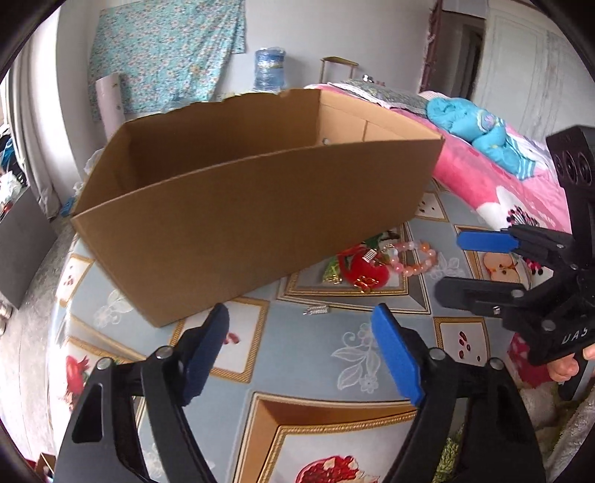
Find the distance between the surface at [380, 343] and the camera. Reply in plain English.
It's roughly 100 millimeters from the lens.

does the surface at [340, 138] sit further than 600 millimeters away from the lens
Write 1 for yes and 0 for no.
0

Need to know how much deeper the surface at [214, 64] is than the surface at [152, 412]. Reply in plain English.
Looks like 1273 millimeters.

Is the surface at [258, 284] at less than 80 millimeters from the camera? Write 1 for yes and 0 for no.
0

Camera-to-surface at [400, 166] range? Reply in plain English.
Somewhere near 162 millimeters.

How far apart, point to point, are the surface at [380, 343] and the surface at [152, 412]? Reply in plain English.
That's roughly 99 millimeters.

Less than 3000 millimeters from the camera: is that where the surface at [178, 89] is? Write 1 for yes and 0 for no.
1

